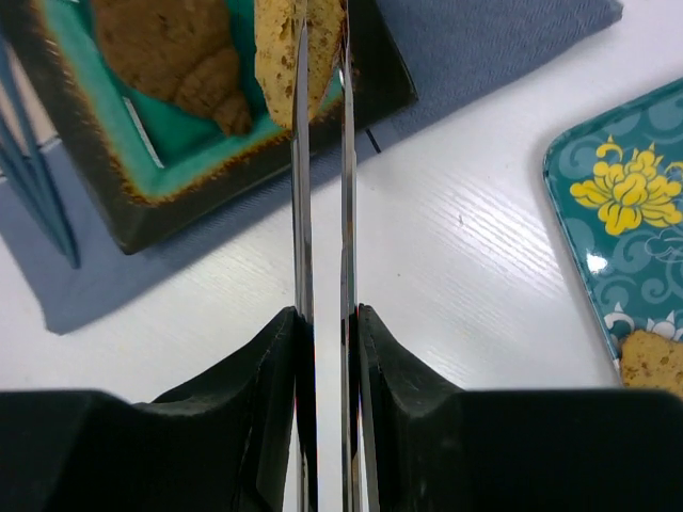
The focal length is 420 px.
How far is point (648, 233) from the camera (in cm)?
24.8
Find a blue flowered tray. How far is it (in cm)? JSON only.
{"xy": [613, 170], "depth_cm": 24.6}
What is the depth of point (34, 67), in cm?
26.1
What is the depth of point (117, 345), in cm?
30.6
